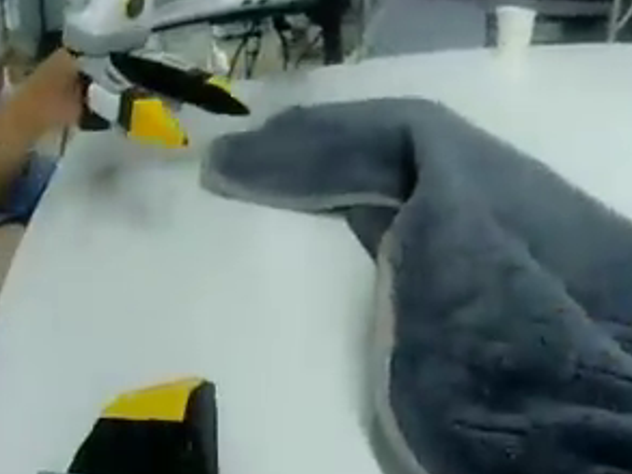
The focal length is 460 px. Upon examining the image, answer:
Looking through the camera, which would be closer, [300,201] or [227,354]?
[227,354]

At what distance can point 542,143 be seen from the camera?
38.0 cm

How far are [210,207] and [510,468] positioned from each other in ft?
0.906

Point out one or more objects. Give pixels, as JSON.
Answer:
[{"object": "towel", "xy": [587, 341]}]

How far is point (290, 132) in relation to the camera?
0.428 m

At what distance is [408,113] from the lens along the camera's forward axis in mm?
449

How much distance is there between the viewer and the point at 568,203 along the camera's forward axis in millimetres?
278

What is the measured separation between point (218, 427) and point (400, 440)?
0.256ft

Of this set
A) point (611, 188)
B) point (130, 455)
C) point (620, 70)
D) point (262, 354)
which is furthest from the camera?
point (620, 70)

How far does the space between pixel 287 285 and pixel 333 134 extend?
19.7 centimetres

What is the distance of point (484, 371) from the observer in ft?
0.565

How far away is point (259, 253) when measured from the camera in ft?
0.956

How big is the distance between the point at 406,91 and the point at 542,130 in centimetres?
20.1

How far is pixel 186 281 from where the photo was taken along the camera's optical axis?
0.275 metres

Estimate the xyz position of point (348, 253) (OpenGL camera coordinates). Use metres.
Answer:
(0.020, -0.010, -0.280)

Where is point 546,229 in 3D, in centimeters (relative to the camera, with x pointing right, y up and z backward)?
(14.1, 0.3, -25.6)

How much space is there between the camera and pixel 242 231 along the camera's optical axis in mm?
314

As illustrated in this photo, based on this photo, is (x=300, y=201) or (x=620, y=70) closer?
(x=300, y=201)
